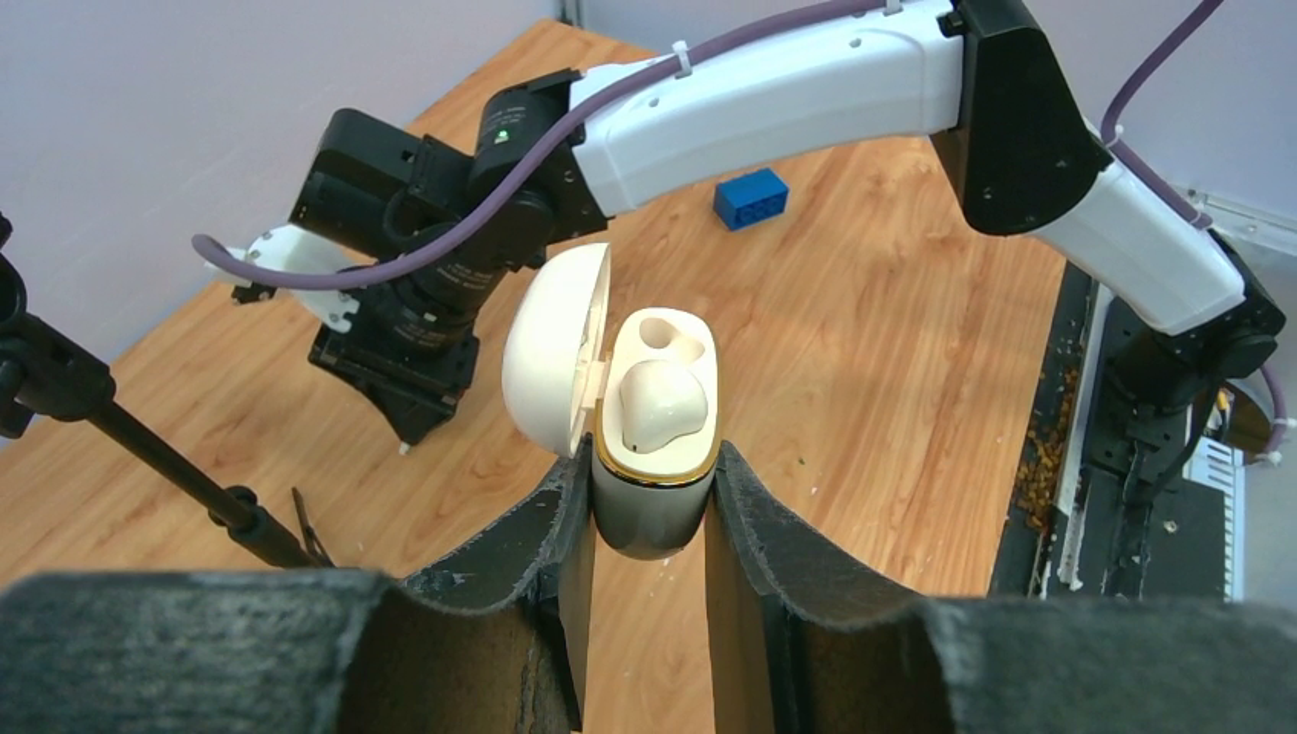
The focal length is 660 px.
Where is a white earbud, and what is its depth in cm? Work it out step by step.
Location: (664, 396)
Opposite edges: (661, 359), (667, 443)
Apparent span = √((667 − 661)² + (443 − 359)²) = 84 px
True span ≈ 1.5 cm
Distance = focal length × true span ÷ apparent span = 660 × 1.5 ÷ 84 = 11.8 cm
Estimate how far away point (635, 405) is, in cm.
11.0
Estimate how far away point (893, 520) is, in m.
0.494
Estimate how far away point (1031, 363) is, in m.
0.583
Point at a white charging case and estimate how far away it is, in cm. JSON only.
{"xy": [560, 373], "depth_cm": 10.4}
